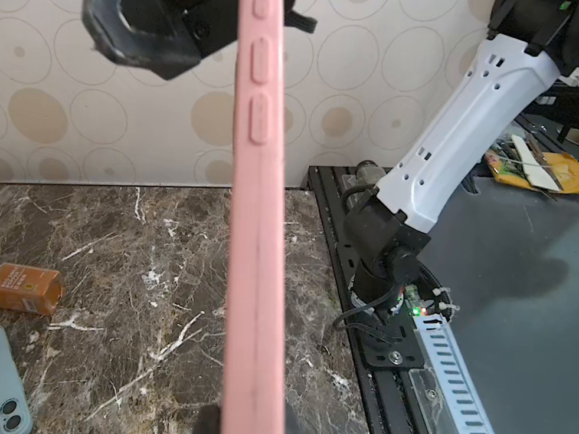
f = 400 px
Operator: the depth at the phone case near [256, 243]? I need it in centimetres. Tell me briefly.
Robot: Looks like 7.4 cm.
Operator: Is the separation between the orange bottle near [17, 288] and the camera under 22 cm? Write 1 for yes and 0 for no.
Robot: 0
Operator: depth of the spot at [212, 163]
I need it in centimetres. Tell me briefly.
Robot: 77.3 cm.
Operator: How far into the scene is the spot at [130, 207], counting from the camera? I need it in centimetres. Answer in a sentence.
Robot: Its depth is about 65.6 cm.
Operator: Farther one, the spot at [271, 426] or the spot at [465, 208]? Tell me briefly.
Robot: Looks like the spot at [465, 208].
